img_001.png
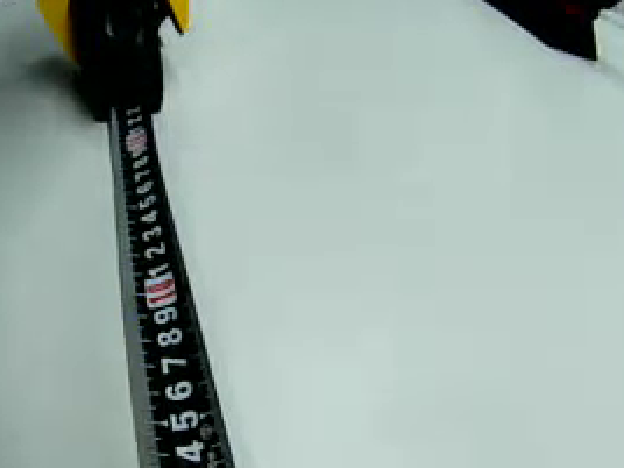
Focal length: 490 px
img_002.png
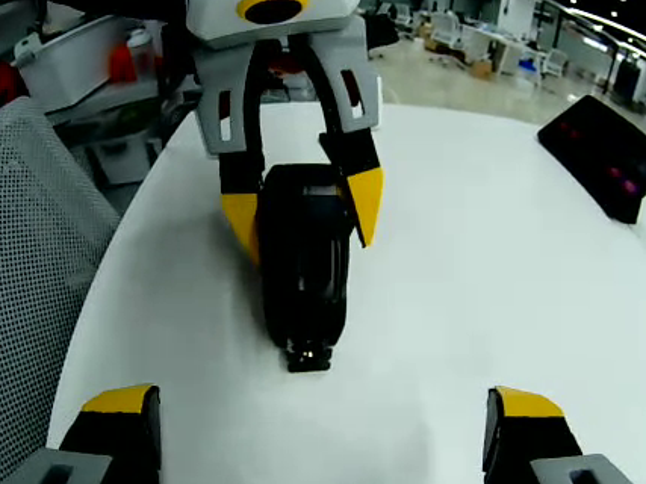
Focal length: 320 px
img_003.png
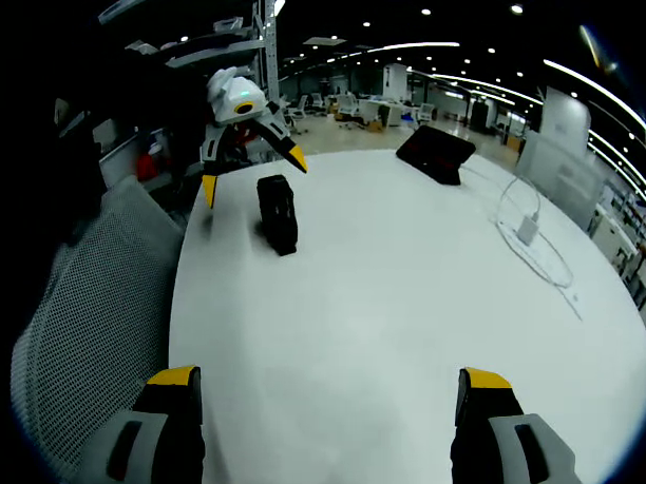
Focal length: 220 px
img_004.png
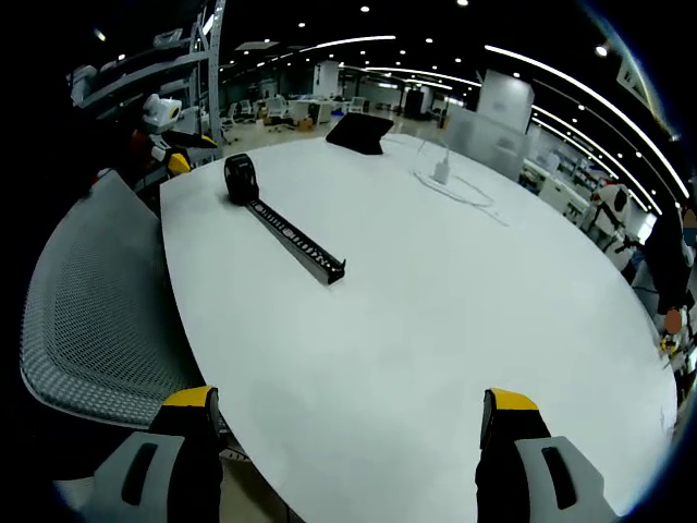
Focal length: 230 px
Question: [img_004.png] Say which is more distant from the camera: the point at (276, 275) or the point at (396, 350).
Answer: the point at (276, 275)

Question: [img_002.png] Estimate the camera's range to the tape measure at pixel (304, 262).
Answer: about 14.9 centimeters

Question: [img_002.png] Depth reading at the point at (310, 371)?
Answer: about 16.7 centimeters

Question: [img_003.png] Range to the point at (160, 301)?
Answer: about 24.9 centimeters

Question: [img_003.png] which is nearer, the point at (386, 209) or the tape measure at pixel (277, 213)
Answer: the tape measure at pixel (277, 213)

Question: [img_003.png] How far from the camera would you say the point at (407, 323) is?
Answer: about 20.6 centimeters

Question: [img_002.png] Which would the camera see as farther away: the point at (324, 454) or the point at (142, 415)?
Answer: the point at (324, 454)

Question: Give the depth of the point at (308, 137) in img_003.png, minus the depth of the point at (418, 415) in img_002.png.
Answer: 325.9 centimeters

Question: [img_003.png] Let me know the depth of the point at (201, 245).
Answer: about 31.1 centimeters

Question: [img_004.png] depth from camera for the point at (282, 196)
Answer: about 36.6 centimeters

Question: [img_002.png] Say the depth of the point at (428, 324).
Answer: about 19.1 centimeters

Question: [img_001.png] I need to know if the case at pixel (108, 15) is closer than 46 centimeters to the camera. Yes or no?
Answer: yes

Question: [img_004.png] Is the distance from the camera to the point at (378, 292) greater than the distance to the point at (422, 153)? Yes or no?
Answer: no

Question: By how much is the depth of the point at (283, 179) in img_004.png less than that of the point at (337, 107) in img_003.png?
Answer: 394.6 centimeters

